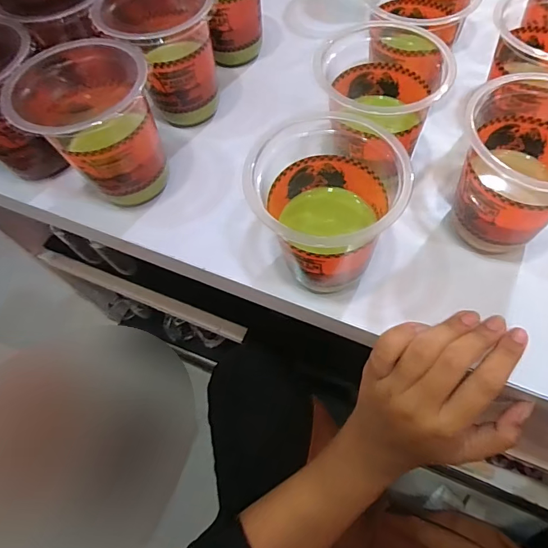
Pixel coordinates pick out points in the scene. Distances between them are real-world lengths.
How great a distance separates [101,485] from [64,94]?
131.3 centimetres

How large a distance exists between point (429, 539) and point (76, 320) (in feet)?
3.47

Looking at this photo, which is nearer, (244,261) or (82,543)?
(244,261)

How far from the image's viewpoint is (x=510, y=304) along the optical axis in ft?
0.92

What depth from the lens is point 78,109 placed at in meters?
0.32

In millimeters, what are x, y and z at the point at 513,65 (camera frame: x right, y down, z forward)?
(177, -154, 274)

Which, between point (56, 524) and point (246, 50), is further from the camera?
point (56, 524)

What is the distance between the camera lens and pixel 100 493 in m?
1.33

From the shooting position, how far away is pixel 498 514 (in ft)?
3.08

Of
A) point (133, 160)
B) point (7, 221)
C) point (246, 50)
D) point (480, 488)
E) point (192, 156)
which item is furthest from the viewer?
point (480, 488)

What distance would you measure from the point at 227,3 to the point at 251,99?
0.09 metres

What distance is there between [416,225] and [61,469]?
1.33m

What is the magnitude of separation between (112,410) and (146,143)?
1.22 meters

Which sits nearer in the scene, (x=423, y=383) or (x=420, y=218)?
(x=423, y=383)

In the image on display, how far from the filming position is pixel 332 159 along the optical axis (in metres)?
0.26

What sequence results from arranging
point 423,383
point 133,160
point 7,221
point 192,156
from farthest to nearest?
point 7,221 > point 192,156 > point 133,160 > point 423,383

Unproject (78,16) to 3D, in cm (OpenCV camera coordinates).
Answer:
(-15.2, -20.5, 32.2)

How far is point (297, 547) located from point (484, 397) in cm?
20.0

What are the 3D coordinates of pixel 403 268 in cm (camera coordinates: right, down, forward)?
(9.8, -0.6, 30.1)

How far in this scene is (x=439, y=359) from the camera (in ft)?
0.84

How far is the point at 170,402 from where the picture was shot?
142.1 cm

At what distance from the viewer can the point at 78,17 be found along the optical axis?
322 mm

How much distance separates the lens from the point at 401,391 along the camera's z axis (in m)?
0.28
